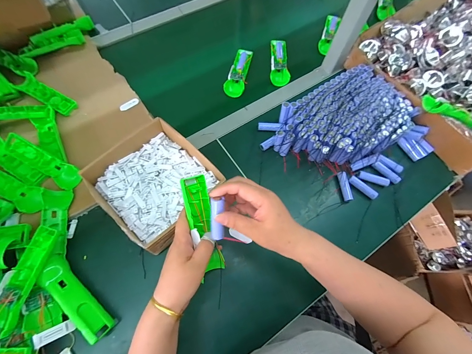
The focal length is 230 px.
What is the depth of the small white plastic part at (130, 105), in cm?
57.8
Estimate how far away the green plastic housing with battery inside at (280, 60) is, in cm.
64.5
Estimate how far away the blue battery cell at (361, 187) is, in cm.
51.0
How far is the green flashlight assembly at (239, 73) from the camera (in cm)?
62.4
